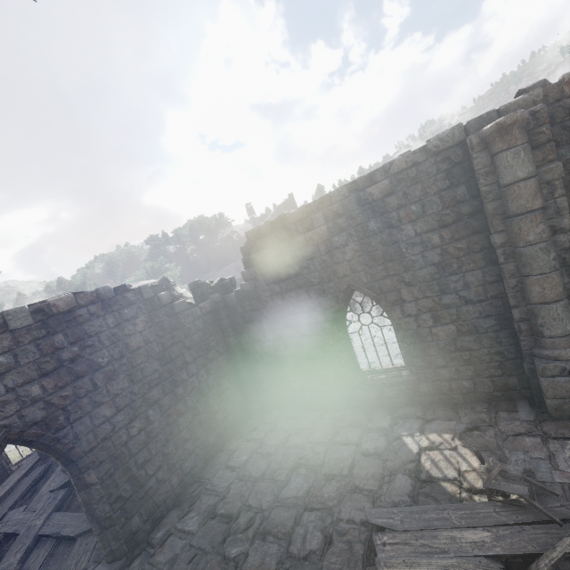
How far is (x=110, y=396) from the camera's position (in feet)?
24.6

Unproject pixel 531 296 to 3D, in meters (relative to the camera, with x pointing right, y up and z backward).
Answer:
(5.41, -0.24, -6.26)

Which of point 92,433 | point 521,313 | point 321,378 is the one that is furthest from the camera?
point 321,378

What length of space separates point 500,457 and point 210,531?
6856mm

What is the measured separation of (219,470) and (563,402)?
9.16m

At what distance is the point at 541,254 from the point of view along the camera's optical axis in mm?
5891

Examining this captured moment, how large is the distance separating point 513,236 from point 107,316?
1022cm

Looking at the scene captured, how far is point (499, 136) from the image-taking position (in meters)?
5.64

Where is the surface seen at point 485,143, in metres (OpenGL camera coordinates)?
(4.20, 2.95, -5.95)

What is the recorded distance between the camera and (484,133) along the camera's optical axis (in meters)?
5.77

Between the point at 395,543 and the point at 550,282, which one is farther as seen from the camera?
the point at 550,282

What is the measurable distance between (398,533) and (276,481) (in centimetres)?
397

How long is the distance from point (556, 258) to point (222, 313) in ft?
31.7

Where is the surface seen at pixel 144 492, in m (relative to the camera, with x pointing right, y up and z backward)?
(-3.77, -5.56, -7.65)

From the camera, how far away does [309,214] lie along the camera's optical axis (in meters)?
8.47

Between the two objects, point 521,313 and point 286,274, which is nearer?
point 521,313

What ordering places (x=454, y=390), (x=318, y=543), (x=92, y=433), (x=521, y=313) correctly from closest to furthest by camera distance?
(x=318, y=543), (x=521, y=313), (x=92, y=433), (x=454, y=390)

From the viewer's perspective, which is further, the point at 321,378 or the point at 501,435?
the point at 321,378

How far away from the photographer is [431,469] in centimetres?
641

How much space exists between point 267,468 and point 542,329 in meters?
7.84

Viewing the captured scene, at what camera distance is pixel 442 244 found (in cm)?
715

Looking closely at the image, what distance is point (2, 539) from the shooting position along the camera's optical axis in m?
8.72

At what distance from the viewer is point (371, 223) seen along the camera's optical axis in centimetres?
777
